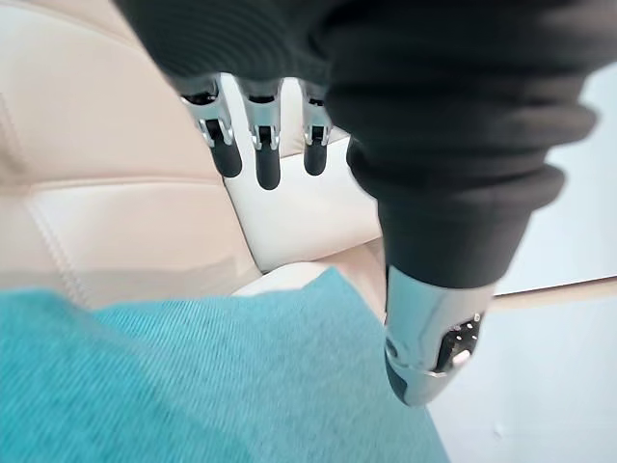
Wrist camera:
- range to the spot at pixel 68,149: 288 mm
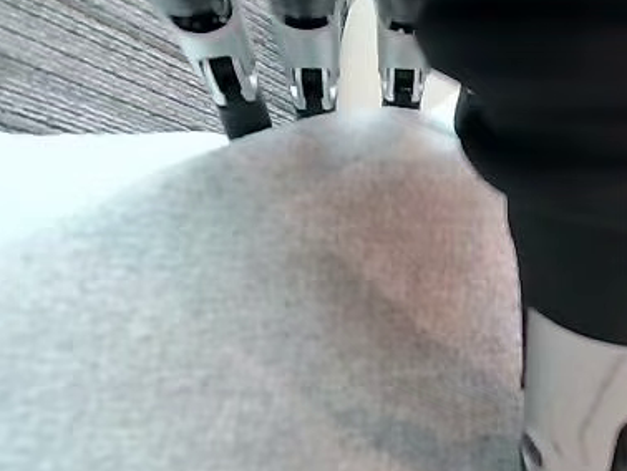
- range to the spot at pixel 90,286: 142 mm
